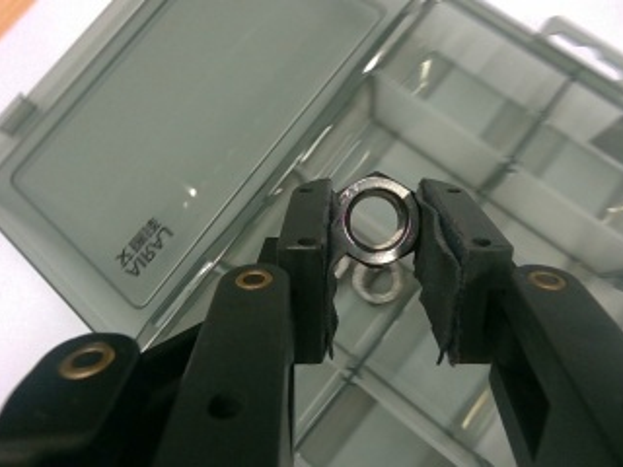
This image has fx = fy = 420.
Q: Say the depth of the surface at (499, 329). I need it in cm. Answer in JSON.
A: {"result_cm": 7.6}
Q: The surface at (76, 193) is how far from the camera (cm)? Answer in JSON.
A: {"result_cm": 21.1}
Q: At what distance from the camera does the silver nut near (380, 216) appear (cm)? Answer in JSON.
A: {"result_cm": 19.2}
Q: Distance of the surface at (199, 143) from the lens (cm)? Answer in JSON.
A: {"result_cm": 20.9}
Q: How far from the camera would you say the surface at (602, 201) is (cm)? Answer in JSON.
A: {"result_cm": 17.9}
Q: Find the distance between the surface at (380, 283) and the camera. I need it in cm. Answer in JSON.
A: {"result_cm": 18.1}
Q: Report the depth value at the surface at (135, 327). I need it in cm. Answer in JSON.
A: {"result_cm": 19.0}
